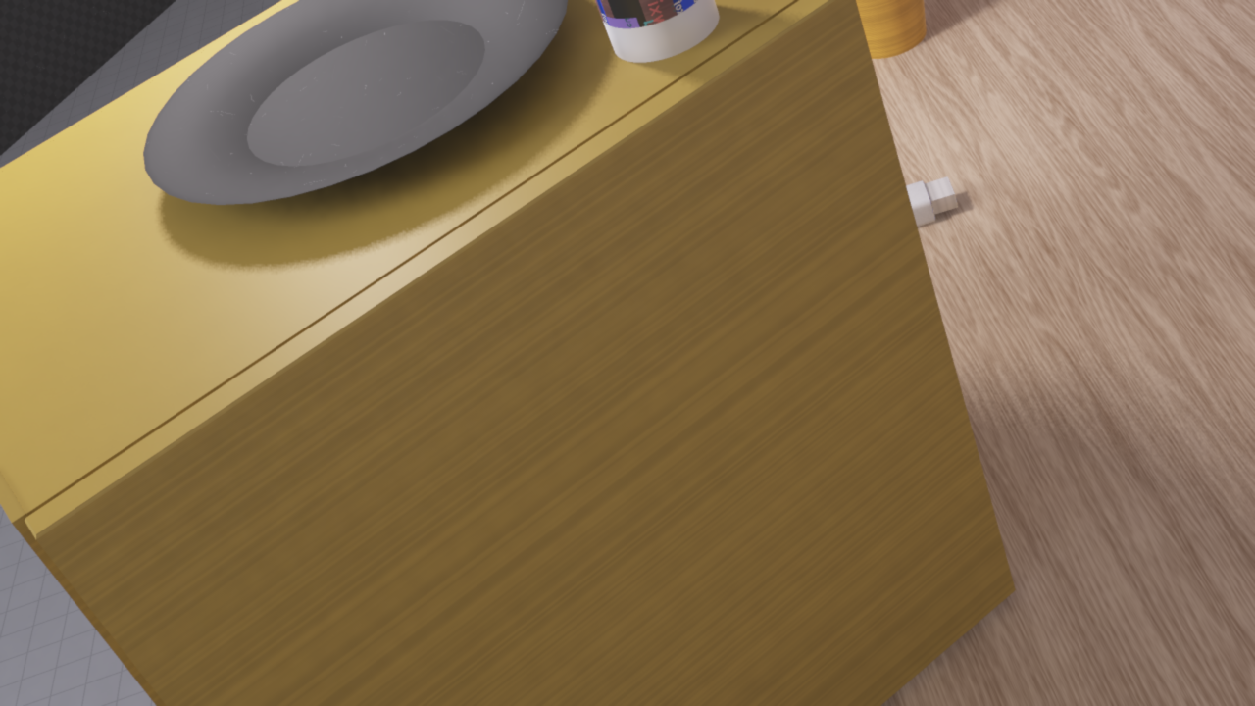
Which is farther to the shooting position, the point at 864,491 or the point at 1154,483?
the point at 1154,483

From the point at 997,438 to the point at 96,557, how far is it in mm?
537

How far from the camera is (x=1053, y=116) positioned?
44.38 inches

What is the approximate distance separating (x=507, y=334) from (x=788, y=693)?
0.259m

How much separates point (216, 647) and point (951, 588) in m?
0.373

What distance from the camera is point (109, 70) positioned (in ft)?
11.883

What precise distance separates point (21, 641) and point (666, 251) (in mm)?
1792

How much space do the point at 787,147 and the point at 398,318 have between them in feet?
0.557

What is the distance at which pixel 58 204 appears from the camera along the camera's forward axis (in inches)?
27.47

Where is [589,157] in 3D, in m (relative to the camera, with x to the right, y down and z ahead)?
(-0.013, -0.070, 0.580)

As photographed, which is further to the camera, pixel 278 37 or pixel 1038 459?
pixel 1038 459

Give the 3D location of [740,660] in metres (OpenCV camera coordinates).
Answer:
(0.050, 0.136, 0.721)

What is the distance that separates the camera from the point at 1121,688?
75.7 centimetres

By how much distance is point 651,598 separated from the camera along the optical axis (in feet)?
2.216

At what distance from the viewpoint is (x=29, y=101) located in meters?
3.502

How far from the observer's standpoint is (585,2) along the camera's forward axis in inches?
26.76

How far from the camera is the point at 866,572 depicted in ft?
2.450

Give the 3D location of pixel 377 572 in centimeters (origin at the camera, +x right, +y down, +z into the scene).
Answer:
(-9.1, 8.0, 59.2)

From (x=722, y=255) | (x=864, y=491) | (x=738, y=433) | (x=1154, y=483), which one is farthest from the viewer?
(x=1154, y=483)

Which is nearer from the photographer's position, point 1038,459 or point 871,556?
point 871,556

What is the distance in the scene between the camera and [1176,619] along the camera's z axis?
77.7 centimetres

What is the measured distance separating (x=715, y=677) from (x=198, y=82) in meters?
0.345

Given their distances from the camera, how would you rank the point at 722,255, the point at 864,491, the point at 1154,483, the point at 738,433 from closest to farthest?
the point at 722,255
the point at 738,433
the point at 864,491
the point at 1154,483
